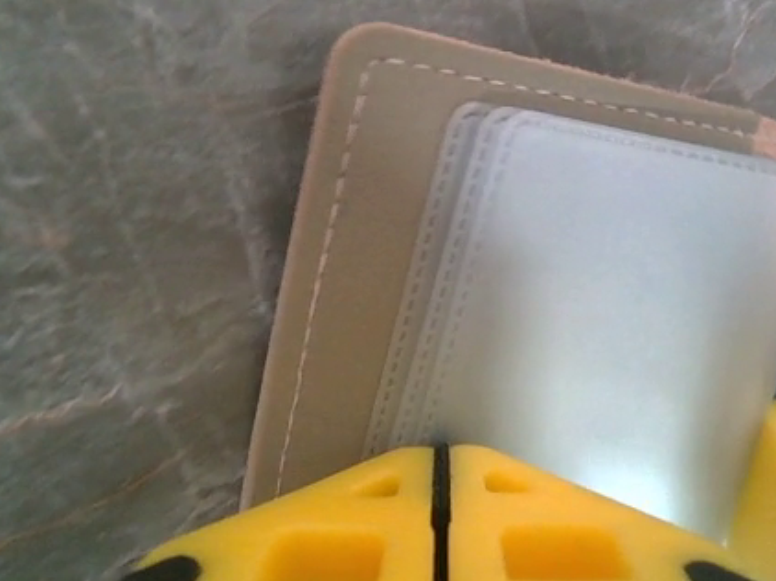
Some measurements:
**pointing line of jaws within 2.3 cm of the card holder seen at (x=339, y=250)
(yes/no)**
No.

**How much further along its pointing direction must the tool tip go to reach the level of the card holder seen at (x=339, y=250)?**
6 mm.

